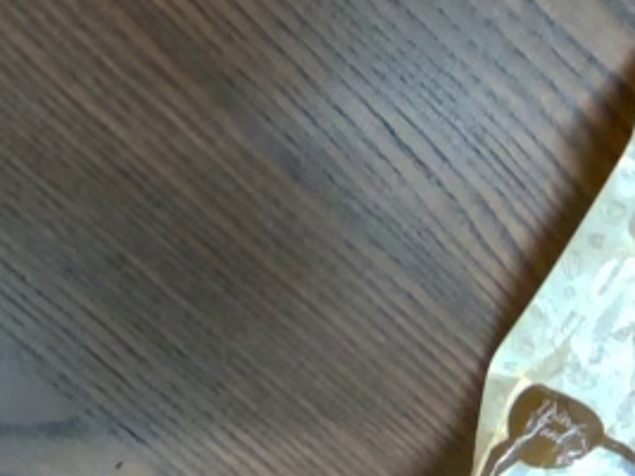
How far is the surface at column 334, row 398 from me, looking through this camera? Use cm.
It's 20.1 cm away.

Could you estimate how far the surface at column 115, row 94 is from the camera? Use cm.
Looks like 17.6 cm.

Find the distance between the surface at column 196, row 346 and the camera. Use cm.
About 19.3 cm from the camera.

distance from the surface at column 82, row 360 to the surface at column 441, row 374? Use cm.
Approximately 9.2 cm.

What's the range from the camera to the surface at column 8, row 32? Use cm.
It's roughly 17.0 cm from the lens.

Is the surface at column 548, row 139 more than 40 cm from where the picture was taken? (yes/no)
No.

